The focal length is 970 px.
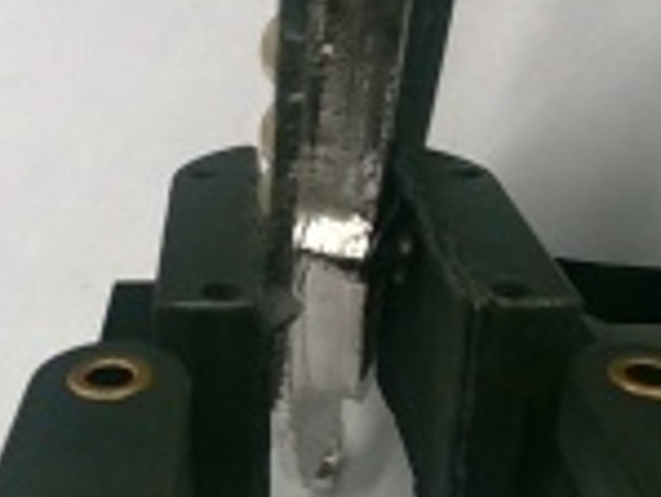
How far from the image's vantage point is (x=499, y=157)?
22.0 cm

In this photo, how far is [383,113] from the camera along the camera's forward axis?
0.294 feet

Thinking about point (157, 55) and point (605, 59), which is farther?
point (157, 55)

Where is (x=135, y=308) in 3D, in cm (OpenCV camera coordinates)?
(-2.0, 0.6, 9.5)

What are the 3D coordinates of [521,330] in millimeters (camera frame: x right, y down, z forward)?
(16, 7, 83)

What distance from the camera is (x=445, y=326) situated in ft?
0.291

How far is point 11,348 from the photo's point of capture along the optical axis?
0.215 meters

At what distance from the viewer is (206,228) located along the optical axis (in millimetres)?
96

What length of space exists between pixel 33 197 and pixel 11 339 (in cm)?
4.9

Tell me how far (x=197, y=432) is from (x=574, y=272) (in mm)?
121

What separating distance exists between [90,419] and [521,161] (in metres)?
0.161

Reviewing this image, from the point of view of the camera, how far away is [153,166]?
247 mm

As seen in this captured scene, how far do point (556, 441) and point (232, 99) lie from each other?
188mm

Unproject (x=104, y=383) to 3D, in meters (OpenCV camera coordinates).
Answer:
(-0.019, 0.011, 0.078)

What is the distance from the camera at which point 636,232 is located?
195 millimetres

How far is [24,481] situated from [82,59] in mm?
246

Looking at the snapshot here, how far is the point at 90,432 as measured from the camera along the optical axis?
69mm

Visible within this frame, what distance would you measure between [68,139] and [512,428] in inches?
8.07

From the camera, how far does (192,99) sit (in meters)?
0.263
